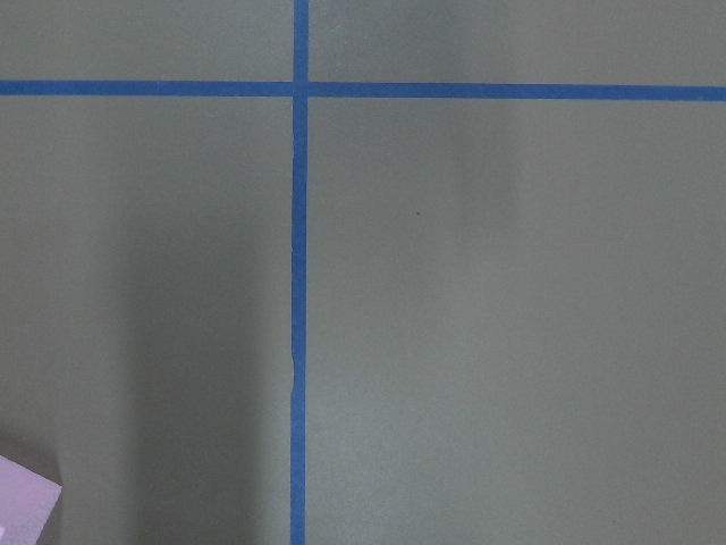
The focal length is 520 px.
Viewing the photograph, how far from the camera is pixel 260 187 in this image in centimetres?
35.9

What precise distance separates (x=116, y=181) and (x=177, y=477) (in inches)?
8.17

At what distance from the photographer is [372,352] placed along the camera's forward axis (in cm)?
36.3

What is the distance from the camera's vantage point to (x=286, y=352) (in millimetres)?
361

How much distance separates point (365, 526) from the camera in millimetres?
364

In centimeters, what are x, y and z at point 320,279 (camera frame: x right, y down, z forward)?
(-3.0, 0.6, 36.1)

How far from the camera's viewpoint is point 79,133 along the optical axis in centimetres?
35.6

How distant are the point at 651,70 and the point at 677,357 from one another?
0.20m

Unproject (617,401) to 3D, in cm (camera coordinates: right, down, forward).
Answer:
(17.9, 9.2, 36.7)

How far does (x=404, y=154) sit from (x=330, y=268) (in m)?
0.09

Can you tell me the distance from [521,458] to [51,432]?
32.5 centimetres

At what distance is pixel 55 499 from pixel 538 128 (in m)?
0.41

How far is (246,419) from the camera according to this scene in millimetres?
361

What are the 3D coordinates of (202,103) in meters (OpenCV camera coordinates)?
(-0.110, -0.114, 0.357)

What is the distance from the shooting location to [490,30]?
0.36 m

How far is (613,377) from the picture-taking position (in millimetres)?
367

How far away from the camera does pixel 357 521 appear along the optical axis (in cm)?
36.4

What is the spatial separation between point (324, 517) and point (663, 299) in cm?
28.1
